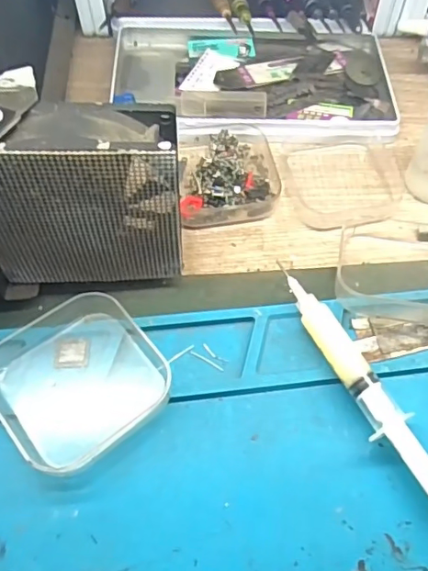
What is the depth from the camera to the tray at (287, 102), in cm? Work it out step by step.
Opposite edges: (112, 80), (392, 89)
Real size across the line of sight: about 18.1 cm
Apparent size = sqrt((392 - 112)^2 + (89 - 80)^2) = 280 px
Focal length: about 520 px
Depth = focal length * real size / apparent size = 520 * 18.1 / 280 = 33.6 cm
